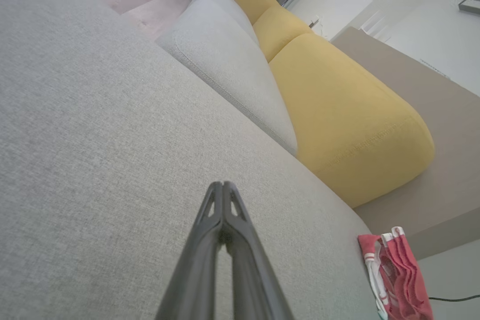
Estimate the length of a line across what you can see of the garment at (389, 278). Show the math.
Real span ≈ 8.5 cm
Endpoints: (370, 284), (420, 271)
Span in the image = √((420 − 370)² + (284 − 271)²) = 52 px
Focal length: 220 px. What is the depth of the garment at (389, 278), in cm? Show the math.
Distance = focal length × real span ÷ span in the image = 220 × 8.5 ÷ 52 = 36.0 cm
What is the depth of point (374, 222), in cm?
80.2
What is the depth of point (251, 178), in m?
0.302
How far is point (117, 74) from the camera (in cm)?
23.7
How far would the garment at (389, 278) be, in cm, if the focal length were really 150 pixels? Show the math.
Distance = focal length × real span ÷ span in the image = 150 × 8.5 ÷ 52 = 24.5 cm
